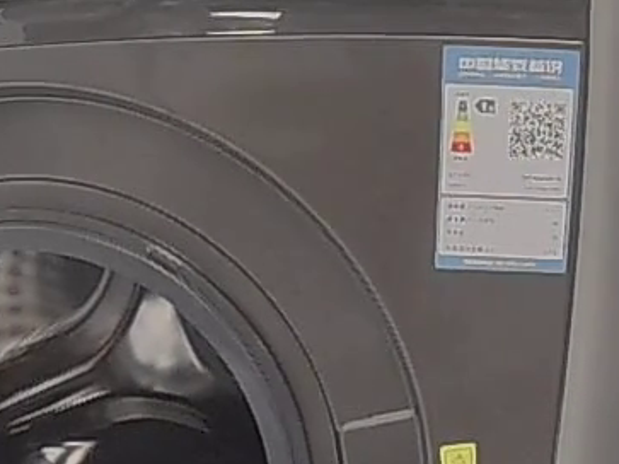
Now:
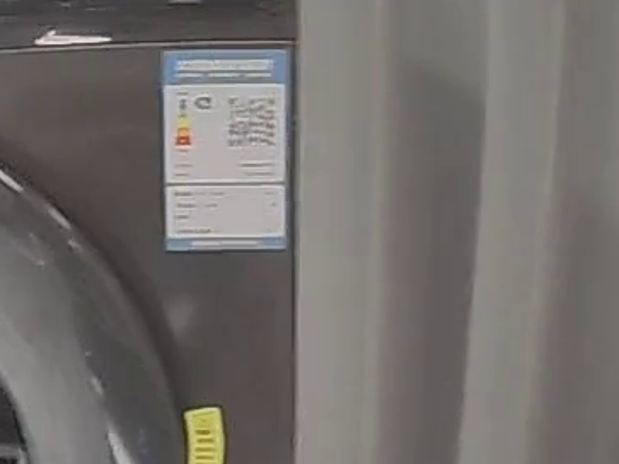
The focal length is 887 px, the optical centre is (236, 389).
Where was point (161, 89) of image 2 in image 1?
[439, 89]
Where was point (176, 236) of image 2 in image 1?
[447, 252]
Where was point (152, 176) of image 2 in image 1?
[424, 185]
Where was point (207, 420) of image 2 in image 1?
[463, 454]
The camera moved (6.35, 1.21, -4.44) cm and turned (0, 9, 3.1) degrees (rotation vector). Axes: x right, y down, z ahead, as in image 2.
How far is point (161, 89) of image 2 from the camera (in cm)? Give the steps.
Match in image 1: (439, 89)
Lens distortion: too large to triangulate
Depth ≈ 46.2 cm
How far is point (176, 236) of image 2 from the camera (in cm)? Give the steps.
Match in image 1: (447, 252)
Lens distortion: small
Corrected for the turn = (447, 252) rotated by (0, -9, -3.1) degrees = (297, 248)
Parallax in x = 297 - 176 = 121 px
Pixels from centre = 297 - 236 = 61 px
Depth = (focal length · move right - pixels from centre · move ahead) / parallax = (887 · 6.35 - 61 · (-4.44)) / 121 = (5632.45 - (-270.84)) / 121 = 5903.29 / 121 = 48.8 cm
